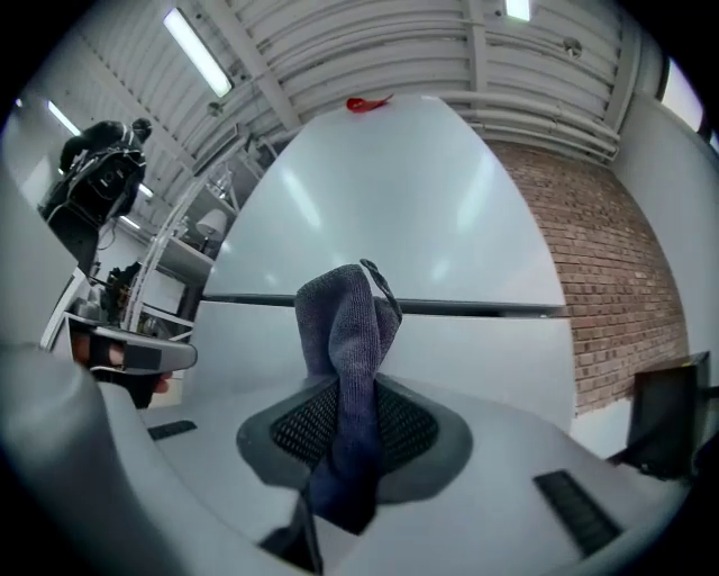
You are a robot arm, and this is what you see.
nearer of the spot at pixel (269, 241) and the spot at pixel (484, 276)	the spot at pixel (484, 276)
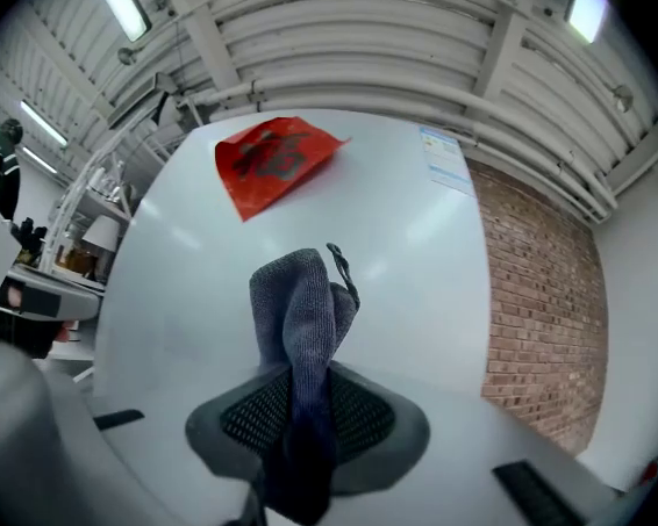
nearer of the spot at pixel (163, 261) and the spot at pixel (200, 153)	the spot at pixel (163, 261)
